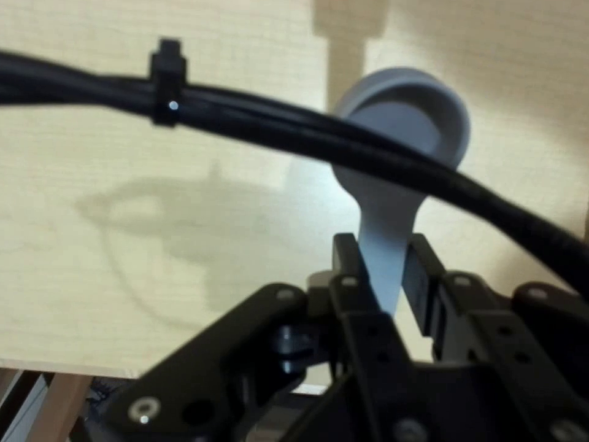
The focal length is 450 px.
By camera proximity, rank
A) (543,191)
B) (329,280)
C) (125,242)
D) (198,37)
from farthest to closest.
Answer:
(125,242), (543,191), (198,37), (329,280)

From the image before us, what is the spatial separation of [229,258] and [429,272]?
20.4cm

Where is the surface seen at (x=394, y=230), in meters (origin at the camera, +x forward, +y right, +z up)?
(0.159, 0.035, -0.003)

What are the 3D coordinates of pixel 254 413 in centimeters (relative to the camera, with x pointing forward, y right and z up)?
(10.8, -1.0, -4.6)

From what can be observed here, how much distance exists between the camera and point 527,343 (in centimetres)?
9.5

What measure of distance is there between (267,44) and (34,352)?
34.6 cm

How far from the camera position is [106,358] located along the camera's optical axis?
40.2 cm

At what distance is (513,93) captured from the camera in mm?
242

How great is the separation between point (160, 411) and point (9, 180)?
0.902ft

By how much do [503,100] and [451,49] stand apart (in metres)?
0.043

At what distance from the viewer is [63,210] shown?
308mm

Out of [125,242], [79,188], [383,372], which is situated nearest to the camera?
[383,372]

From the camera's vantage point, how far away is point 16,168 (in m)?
0.291

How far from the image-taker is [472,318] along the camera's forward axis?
0.106 metres

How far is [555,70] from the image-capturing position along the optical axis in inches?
9.22

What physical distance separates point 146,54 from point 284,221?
5.12 inches

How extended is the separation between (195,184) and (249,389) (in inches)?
7.92

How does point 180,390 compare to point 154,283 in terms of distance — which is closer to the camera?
point 180,390

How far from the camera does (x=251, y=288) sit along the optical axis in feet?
1.119

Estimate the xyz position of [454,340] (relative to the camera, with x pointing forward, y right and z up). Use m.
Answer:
(0.118, 0.042, -0.032)

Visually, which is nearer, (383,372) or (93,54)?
(383,372)

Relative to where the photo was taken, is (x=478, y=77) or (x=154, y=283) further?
(x=154, y=283)

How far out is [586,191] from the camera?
27.5 cm
